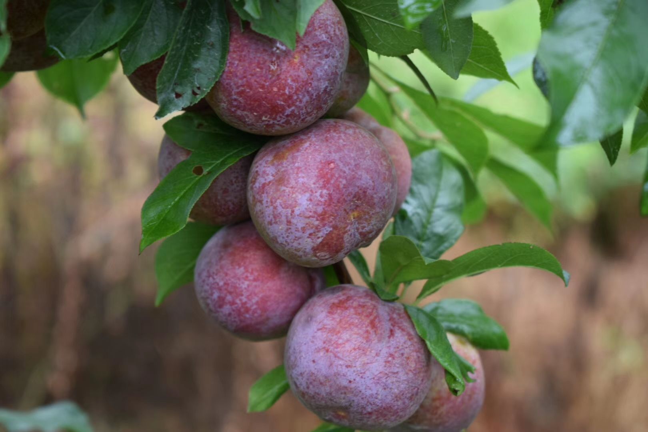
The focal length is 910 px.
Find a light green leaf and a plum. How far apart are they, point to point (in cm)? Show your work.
Light green leaf: at (496, 262), depth ≈ 32.5 cm
Plum: at (321, 192), depth ≈ 30.1 cm
Gap in the image plane ≈ 6.7 cm
Depth gap = 32.5 - 30.1 = 2.4 cm
Distance = √(gap in the image plane² + depth gap²) = √(6.7² + 2.4²) = 7.1 cm
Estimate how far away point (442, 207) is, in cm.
38.3
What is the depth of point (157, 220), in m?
0.297
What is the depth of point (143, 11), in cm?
30.0
